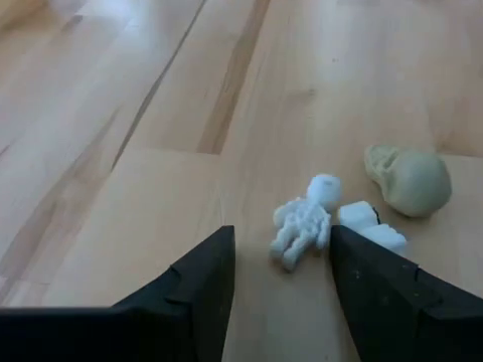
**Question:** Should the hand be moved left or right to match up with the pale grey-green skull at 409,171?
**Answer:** Right

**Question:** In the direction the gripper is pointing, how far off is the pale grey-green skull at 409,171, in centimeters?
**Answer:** 0.6 centimeters

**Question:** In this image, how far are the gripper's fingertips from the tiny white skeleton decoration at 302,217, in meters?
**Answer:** 0.010 meters

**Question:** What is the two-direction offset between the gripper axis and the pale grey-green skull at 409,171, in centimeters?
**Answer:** 4.1 centimeters to the right / 2.2 centimeters up

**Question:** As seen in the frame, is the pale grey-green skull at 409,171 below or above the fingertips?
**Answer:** Above

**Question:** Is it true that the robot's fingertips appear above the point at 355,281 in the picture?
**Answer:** Yes

